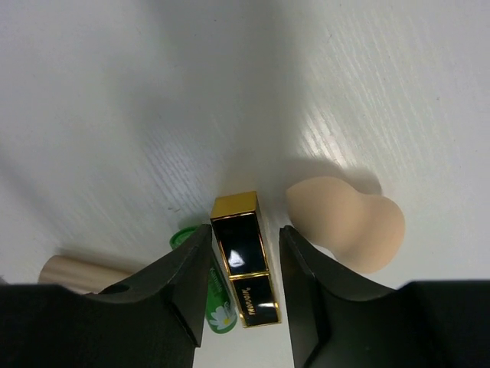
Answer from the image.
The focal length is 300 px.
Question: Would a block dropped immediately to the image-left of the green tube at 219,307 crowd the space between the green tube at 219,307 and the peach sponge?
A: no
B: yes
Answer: A

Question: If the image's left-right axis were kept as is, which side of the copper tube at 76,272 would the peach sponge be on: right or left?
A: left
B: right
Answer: B

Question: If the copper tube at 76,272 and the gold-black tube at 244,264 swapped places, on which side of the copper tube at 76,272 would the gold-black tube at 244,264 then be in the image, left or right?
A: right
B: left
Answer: B

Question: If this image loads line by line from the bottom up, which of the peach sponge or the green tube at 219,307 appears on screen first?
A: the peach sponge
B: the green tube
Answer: B

